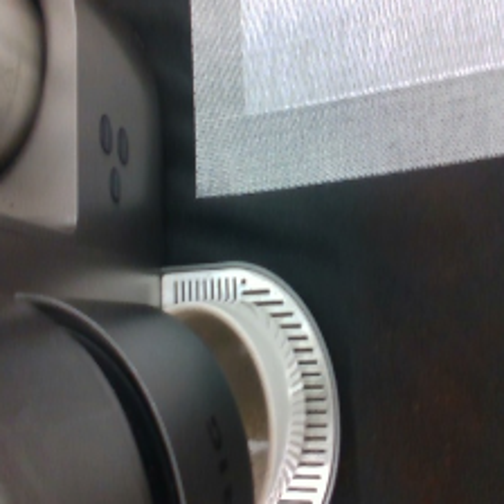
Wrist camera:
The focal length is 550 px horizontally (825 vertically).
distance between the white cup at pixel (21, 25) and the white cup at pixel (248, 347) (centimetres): 17.0
